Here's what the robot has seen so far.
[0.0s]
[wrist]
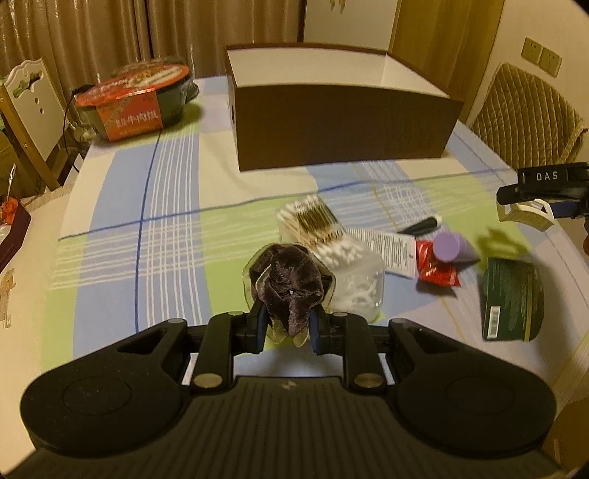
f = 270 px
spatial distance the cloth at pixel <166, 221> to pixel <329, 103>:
8.9 inches
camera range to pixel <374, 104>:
11.7 inches
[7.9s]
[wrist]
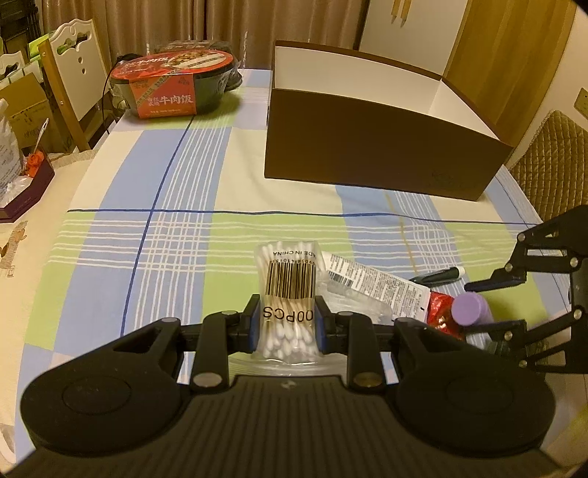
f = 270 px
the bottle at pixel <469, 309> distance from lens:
7.1 inches
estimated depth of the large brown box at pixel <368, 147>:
11.3 inches
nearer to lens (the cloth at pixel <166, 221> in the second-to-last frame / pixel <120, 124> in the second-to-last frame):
the cloth at pixel <166, 221> in the second-to-last frame
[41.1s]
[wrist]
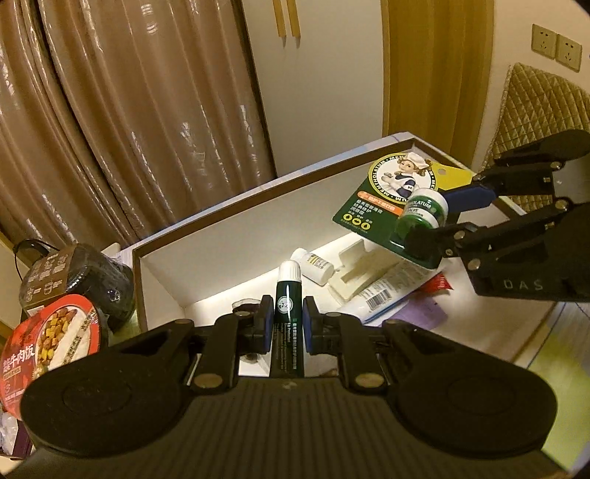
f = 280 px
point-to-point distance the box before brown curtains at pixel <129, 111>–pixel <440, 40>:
44.4 inches
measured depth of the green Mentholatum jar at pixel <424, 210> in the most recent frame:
6.5 inches
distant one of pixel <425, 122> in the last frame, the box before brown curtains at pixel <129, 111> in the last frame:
the box before brown curtains at pixel <129, 111> in the last frame
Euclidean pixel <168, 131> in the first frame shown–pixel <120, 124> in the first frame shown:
3.4 inches
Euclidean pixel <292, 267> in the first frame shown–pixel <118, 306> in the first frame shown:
7.3 inches
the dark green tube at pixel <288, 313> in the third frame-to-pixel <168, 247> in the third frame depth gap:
4.1 inches
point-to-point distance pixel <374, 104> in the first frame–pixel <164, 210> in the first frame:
11.1 inches
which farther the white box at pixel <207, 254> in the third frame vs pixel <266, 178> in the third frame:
pixel <266, 178> in the third frame
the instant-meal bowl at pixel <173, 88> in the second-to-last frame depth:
13.1 inches
